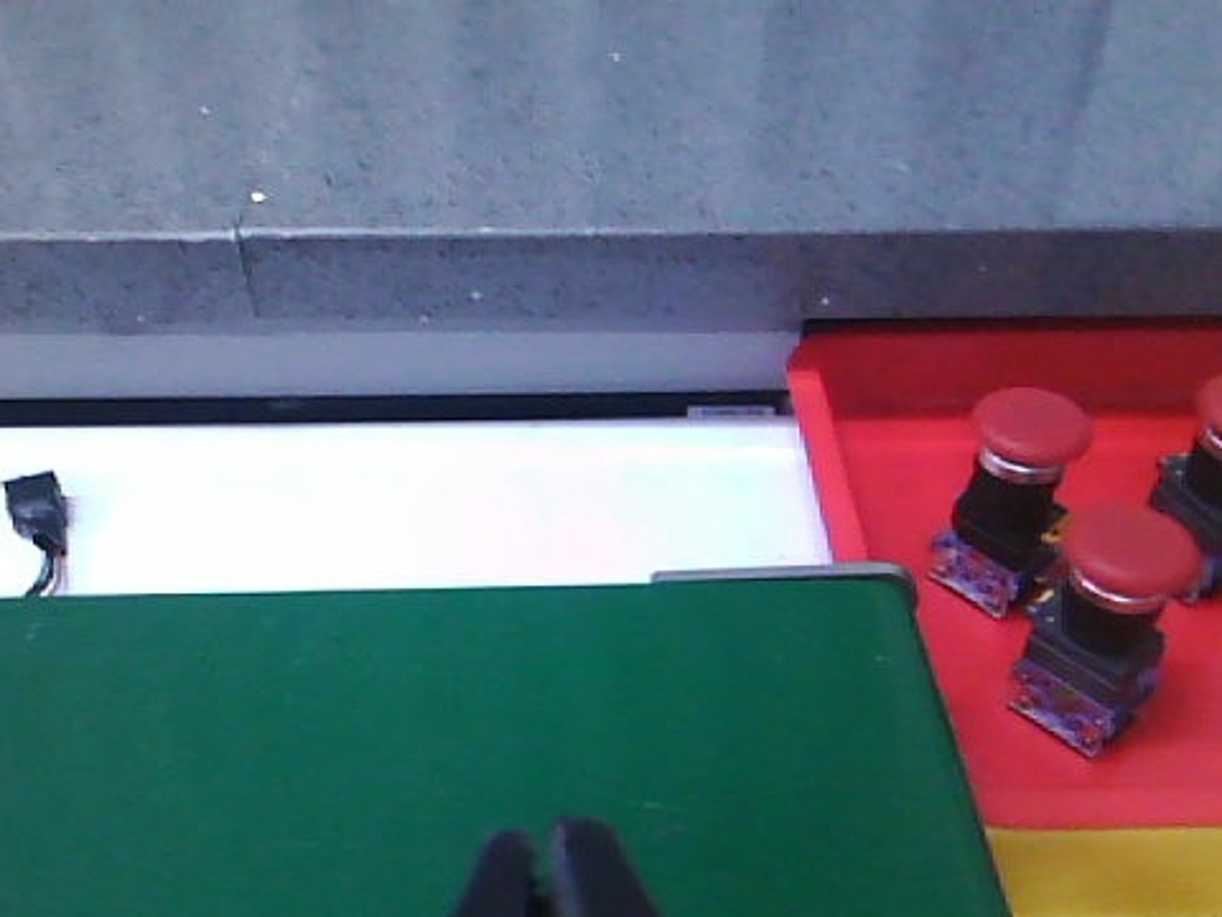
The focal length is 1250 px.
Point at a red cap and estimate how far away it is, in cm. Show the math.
Location: (1029, 426)
Edge pixels: (976, 427), (1090, 427)
Apparent size = 1090 − 976 = 114 px
Real size ≈ 3.6 cm
Distance = focal length × real size ÷ apparent size = 1250 × 3.6 ÷ 114 = 39.5 cm
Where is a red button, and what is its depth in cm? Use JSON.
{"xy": [1131, 548], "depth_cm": 36.7}
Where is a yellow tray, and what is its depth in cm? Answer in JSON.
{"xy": [1113, 905], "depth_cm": 36.4}
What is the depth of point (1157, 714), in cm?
41.9
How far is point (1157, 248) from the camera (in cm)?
47.2
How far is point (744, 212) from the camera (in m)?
0.48
